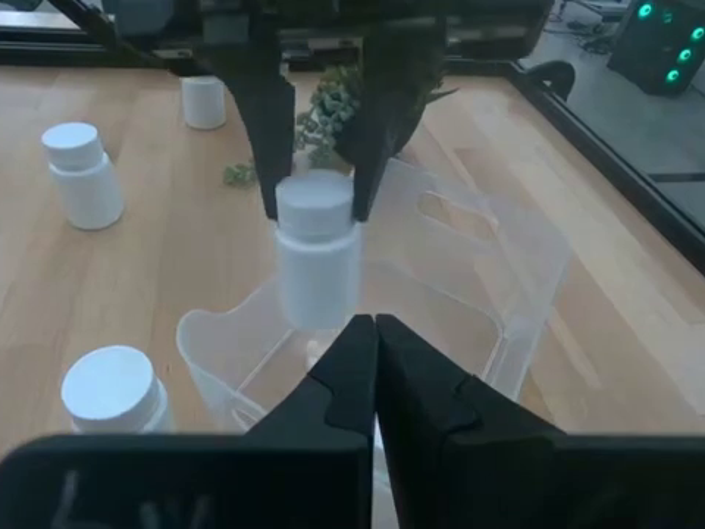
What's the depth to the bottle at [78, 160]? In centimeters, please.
32.6 cm.
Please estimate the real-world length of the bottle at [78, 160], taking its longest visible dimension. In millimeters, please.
78 mm.
